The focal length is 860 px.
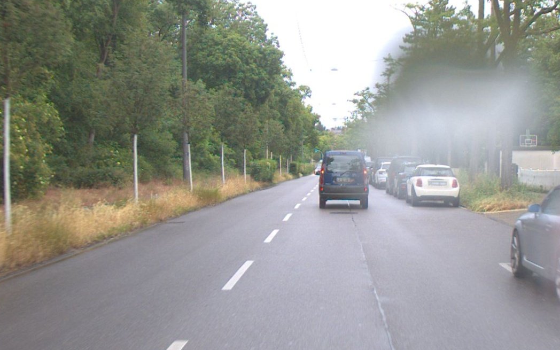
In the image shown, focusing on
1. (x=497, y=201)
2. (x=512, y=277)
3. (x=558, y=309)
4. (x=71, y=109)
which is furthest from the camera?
(x=71, y=109)

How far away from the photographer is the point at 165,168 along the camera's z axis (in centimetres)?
5792

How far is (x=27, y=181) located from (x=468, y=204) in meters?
14.9

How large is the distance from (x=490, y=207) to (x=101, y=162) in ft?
79.0

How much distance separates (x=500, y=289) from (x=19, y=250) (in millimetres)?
7266

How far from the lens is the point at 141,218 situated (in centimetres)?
2159

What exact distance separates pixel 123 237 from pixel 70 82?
22.7 m

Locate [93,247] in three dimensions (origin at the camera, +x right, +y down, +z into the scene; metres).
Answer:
(-3.47, 1.28, 16.60)

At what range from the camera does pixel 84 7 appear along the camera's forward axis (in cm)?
4301

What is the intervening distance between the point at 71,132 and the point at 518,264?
96.0 feet

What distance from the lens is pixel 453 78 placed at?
42.5 metres

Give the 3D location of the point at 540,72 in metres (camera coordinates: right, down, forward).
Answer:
(18.11, -6.80, 58.53)

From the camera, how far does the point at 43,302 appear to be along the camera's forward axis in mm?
9970

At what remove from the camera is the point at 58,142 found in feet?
113

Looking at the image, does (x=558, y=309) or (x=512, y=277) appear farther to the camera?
(x=512, y=277)

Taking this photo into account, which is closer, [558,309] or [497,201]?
[558,309]

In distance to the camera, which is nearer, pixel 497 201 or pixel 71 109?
pixel 497 201

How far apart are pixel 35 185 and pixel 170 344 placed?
2322cm

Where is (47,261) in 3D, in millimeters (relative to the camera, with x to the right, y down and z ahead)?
(-3676, 1303, 14195)

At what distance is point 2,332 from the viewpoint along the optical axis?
27.3ft

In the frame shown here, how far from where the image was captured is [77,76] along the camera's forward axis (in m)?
40.3

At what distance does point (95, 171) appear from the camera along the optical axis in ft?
137

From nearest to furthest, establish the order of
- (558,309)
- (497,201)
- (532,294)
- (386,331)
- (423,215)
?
1. (386,331)
2. (558,309)
3. (532,294)
4. (423,215)
5. (497,201)
